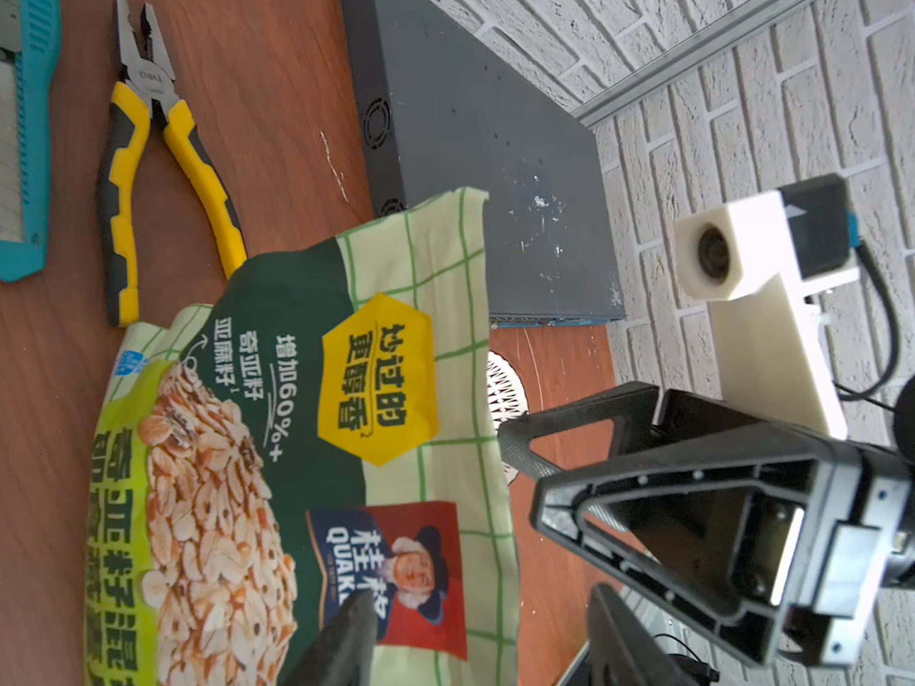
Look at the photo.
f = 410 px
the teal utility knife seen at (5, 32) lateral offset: 22.4 centimetres left.
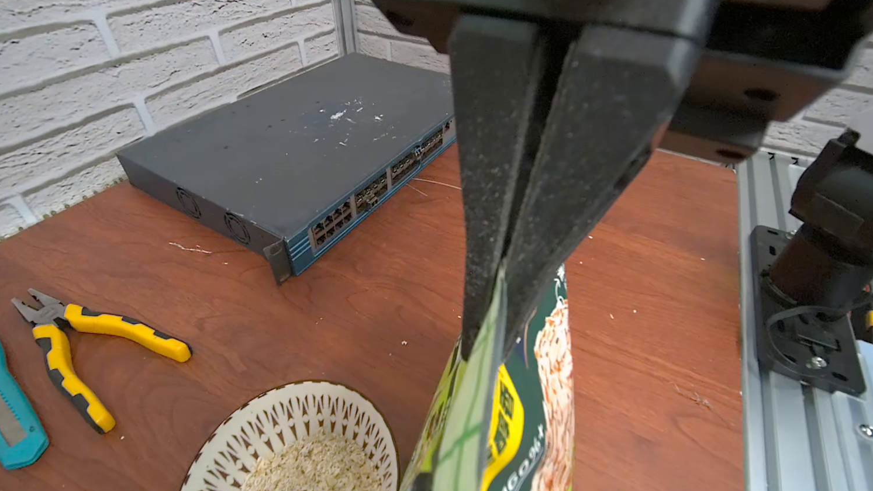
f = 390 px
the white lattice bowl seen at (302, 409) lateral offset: 9.1 centimetres left.
